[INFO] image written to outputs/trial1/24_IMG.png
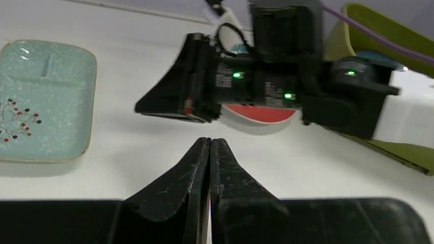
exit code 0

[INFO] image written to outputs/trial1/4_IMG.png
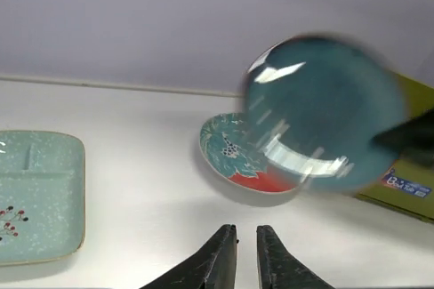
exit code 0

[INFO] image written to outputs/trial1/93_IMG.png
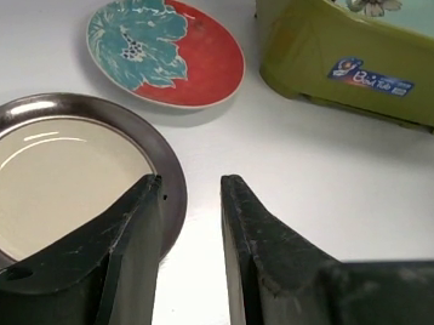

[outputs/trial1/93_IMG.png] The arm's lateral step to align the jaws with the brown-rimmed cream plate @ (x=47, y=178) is 15cm left.
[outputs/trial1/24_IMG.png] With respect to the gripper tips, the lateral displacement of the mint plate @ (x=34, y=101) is 26cm left.
